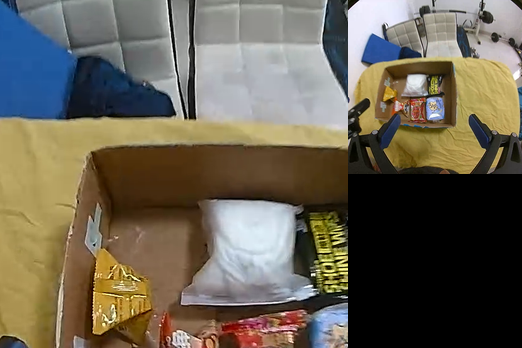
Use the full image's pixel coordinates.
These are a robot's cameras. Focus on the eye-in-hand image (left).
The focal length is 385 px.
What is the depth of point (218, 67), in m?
0.955
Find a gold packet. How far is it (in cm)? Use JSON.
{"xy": [118, 299], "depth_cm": 31.9}
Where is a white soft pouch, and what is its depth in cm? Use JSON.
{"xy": [250, 255], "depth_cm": 33.8}
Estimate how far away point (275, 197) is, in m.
0.398
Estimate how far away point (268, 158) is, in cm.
34.6
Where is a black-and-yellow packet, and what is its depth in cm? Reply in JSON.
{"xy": [335, 255], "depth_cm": 36.5}
